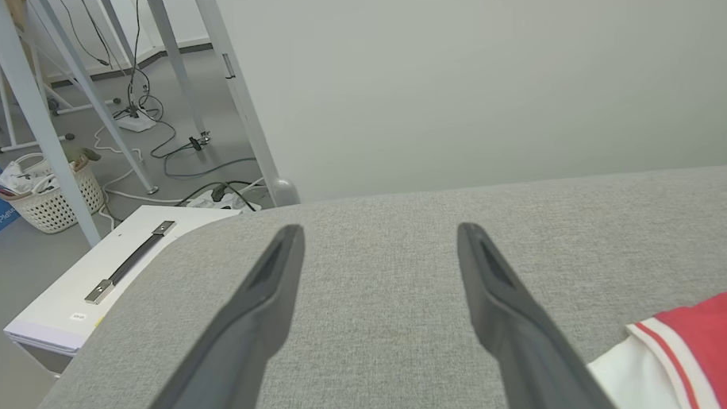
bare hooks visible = 0
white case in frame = 1
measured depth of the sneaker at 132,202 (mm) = no sneaker in this image
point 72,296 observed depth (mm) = 623
